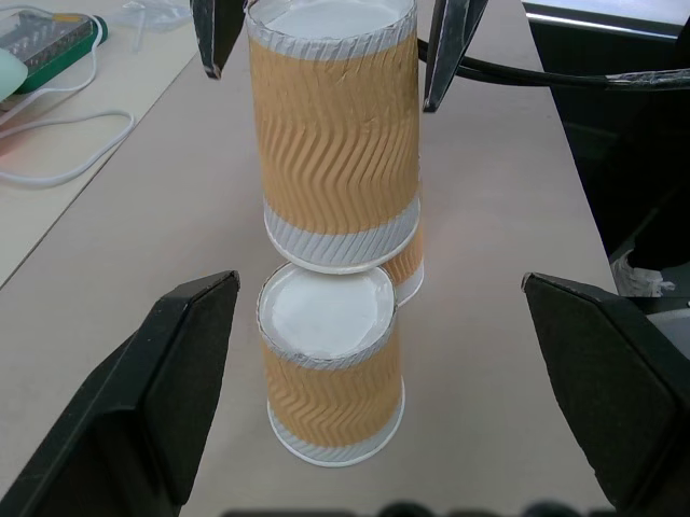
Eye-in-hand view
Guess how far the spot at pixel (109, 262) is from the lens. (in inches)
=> Around 11.1 inches.
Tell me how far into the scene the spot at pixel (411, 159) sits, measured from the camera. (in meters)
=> 0.133 meters or so.
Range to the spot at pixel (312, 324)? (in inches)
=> 5.5 inches from the camera.
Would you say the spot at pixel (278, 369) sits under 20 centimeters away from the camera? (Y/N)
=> Y
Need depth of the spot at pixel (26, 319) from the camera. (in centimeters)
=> The depth is 25.4 centimeters.
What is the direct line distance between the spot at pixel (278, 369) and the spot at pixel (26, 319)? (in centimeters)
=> It comes to 20.1 centimeters.
